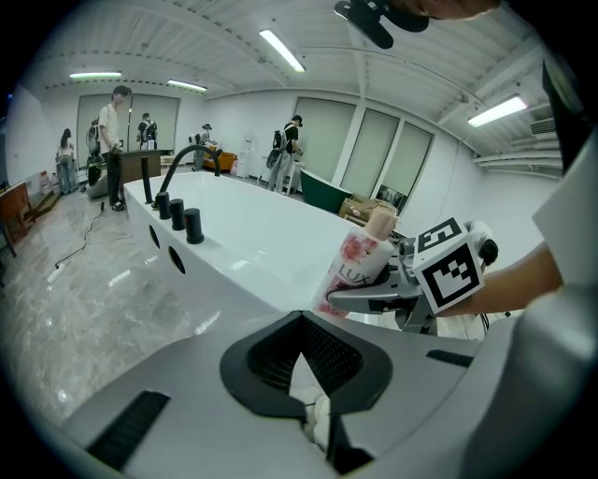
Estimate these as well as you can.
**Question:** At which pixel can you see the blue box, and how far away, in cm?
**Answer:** not in the image

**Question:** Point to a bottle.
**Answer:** [360, 267]

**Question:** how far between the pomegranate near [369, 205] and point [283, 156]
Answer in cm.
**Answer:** pomegranate not visible

